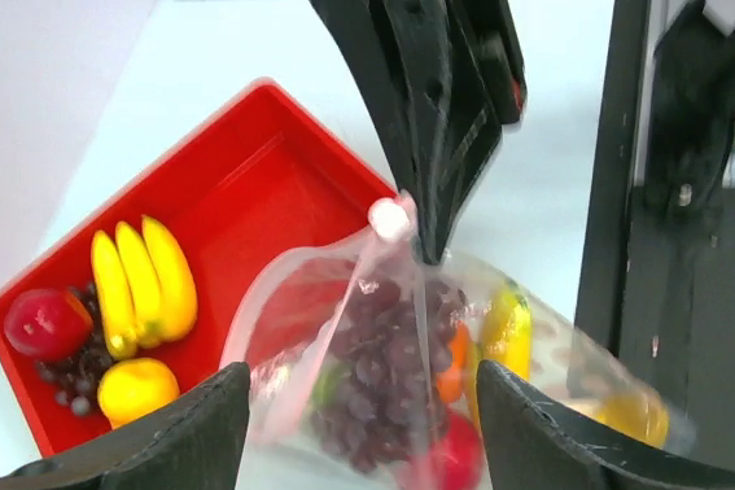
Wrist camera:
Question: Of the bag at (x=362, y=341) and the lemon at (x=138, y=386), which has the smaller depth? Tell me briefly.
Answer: Closer: the bag

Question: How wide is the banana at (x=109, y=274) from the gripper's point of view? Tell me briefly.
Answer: 3.6 cm or so.

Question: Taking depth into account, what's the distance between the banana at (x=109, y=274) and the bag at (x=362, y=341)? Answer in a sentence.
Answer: The distance is about 42.9 cm.

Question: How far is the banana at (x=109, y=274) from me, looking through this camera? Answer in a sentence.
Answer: The depth is 58.3 cm.

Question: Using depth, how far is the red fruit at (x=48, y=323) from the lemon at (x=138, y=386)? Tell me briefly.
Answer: Around 11.5 cm, point to point.

